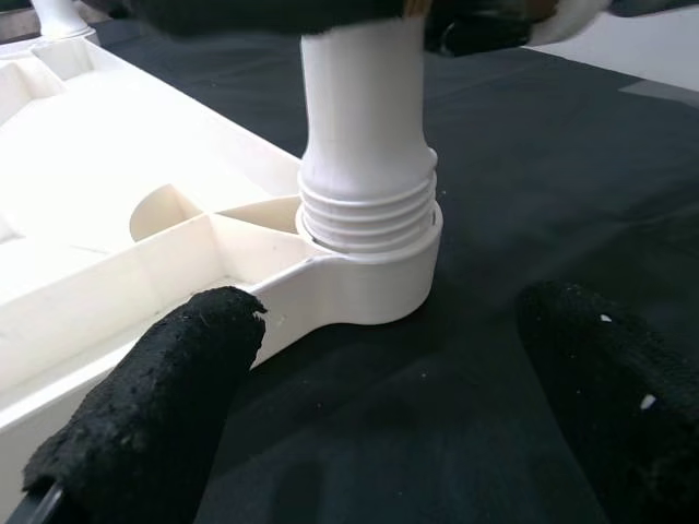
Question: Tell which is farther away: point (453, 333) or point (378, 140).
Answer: point (453, 333)

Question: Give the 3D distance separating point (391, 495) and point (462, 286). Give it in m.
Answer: 0.095

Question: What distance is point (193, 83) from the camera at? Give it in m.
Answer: 0.437

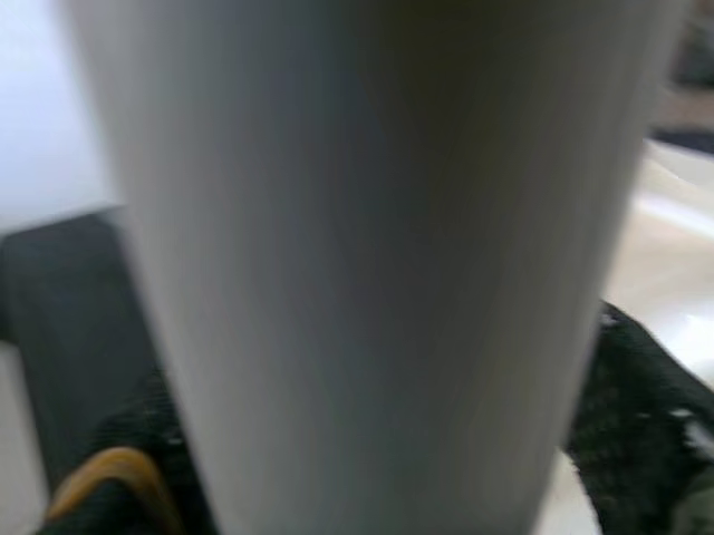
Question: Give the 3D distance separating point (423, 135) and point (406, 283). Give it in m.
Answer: 0.018

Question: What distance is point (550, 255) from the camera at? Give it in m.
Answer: 0.061

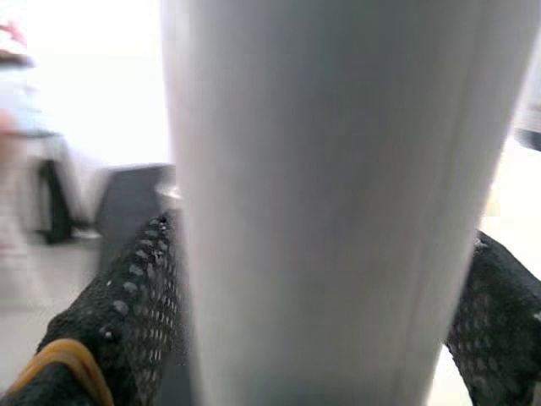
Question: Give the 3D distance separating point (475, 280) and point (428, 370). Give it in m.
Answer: 0.021

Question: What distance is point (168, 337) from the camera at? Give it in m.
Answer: 0.069

